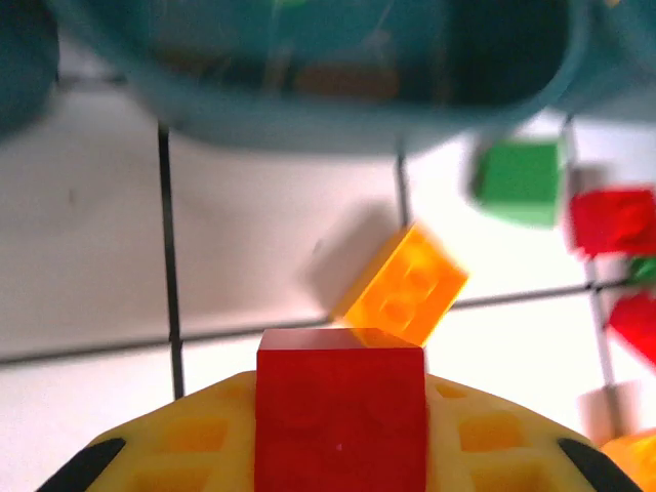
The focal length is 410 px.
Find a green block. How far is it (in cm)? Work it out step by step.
Location: (518, 178)
Edges: (477, 179), (560, 184)
Size in the image = √((560 − 477)² + (184 − 179)²) = 83 px
Real size ≈ 3.7 cm
Distance = focal length × real size ÷ size in the image = 410 × 3.7 ÷ 83 = 18.3 cm
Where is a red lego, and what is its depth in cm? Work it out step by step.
Location: (342, 410)
Edges: (255, 410), (426, 410)
Size in the image = 426 − 255 = 171 px
Real size ≈ 2.6 cm
Distance = focal length × real size ÷ size in the image = 410 × 2.6 ÷ 171 = 6.2 cm
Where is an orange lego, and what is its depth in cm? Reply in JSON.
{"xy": [411, 284], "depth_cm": 15.5}
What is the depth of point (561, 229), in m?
0.203
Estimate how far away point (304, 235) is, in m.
0.168
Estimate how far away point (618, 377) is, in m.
0.200
